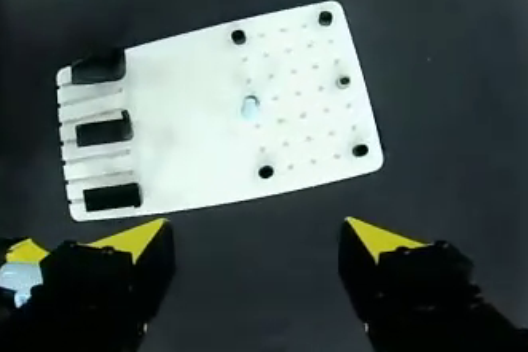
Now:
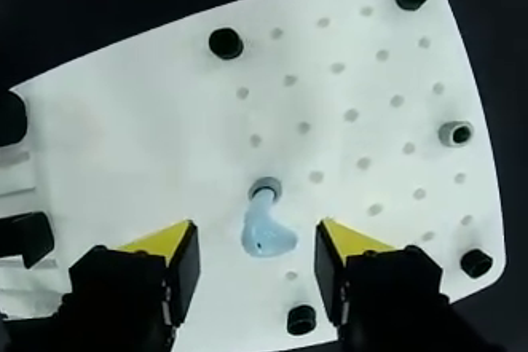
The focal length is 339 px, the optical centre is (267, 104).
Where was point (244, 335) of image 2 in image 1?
[235, 186]
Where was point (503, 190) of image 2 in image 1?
[378, 118]
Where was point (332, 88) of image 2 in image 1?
[285, 59]
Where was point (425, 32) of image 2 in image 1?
[332, 37]
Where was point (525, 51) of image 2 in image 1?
[395, 47]
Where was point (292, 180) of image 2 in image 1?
[264, 100]
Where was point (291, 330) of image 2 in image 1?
[259, 174]
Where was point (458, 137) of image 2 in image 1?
[344, 83]
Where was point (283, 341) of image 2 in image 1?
[255, 191]
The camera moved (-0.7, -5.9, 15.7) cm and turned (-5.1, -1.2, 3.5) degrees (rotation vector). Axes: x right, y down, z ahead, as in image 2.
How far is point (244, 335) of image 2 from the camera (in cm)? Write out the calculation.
Same point in image 1: (235, 186)
Lens distortion: too large to triangulate
Estimated depth ≈ 12.8 cm
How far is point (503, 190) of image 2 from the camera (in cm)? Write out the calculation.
Same point in image 1: (378, 118)
Lens distortion: too large to triangulate
Estimated depth ≈ 12.6 cm
